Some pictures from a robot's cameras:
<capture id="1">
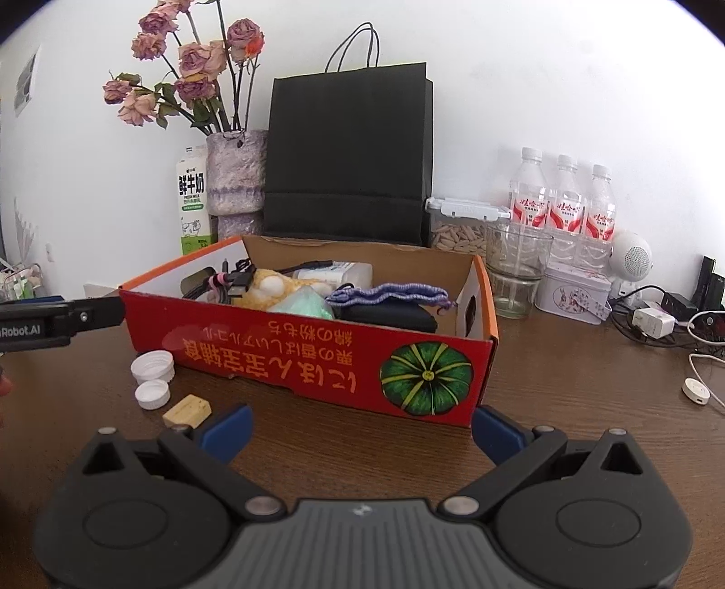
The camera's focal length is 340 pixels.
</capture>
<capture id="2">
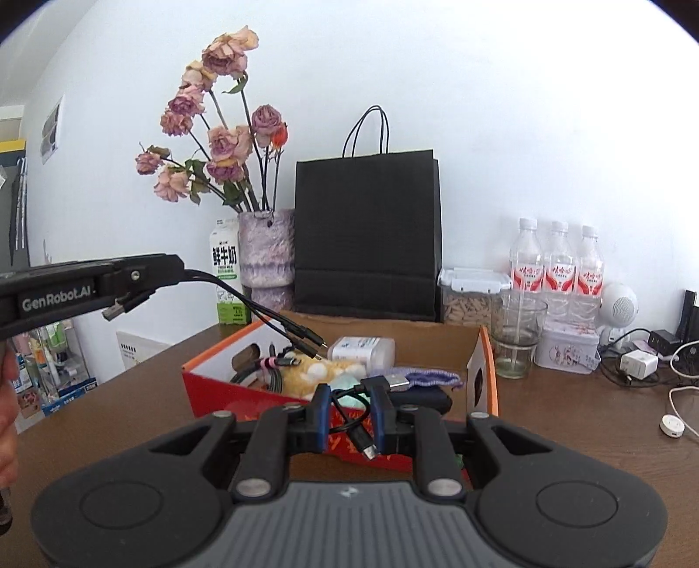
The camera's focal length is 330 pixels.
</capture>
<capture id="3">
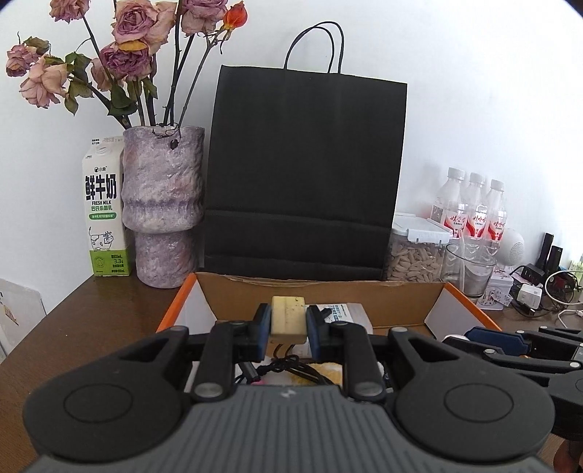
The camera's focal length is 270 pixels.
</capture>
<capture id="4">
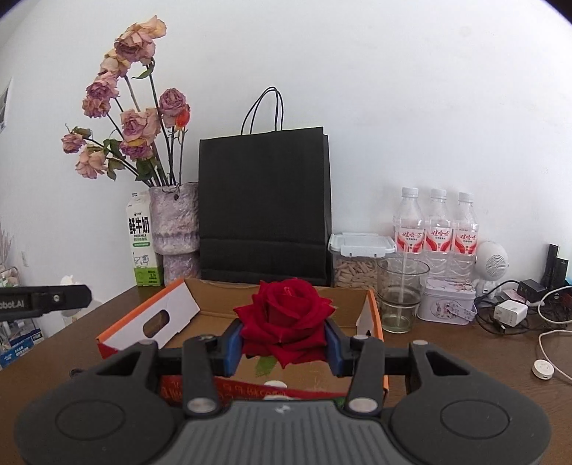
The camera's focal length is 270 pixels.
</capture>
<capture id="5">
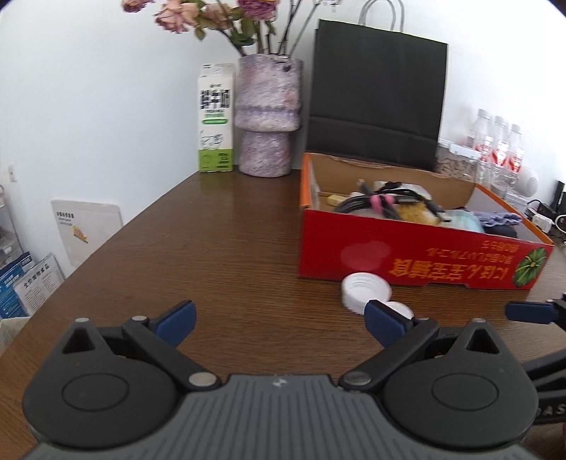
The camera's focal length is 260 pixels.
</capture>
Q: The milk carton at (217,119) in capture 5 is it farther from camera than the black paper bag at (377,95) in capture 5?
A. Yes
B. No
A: A
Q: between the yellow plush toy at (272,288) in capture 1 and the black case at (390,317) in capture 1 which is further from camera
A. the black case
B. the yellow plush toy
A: B
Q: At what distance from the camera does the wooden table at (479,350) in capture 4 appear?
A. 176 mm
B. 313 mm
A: B
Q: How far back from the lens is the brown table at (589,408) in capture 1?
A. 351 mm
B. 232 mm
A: B
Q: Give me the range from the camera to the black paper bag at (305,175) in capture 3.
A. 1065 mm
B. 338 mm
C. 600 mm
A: B
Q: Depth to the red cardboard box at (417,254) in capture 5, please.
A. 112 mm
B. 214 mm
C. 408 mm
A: B
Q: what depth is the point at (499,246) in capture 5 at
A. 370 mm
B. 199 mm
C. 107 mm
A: B
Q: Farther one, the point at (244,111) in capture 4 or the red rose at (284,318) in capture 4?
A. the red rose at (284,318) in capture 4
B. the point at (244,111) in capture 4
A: B
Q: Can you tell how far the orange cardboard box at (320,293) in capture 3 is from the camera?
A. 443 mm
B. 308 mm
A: B
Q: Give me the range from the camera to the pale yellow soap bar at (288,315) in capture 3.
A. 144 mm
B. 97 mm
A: A
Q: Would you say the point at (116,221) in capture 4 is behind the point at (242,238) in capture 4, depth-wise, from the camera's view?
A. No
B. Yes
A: B
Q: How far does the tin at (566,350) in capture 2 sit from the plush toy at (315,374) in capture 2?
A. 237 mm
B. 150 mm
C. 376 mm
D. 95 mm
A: C
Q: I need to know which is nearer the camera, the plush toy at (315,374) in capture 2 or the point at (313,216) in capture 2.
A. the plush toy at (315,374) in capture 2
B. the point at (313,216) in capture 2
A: A
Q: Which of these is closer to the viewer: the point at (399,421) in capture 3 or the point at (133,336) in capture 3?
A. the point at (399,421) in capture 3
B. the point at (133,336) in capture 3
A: A
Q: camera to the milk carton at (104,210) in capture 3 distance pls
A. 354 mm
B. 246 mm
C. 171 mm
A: A
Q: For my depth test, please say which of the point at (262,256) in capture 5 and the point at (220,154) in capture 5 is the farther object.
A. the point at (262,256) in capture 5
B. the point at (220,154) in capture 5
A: B
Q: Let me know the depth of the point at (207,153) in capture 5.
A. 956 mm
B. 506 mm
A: B
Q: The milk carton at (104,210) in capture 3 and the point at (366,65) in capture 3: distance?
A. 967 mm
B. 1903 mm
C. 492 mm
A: C
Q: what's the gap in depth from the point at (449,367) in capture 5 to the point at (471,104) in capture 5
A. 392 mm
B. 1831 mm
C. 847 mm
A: A
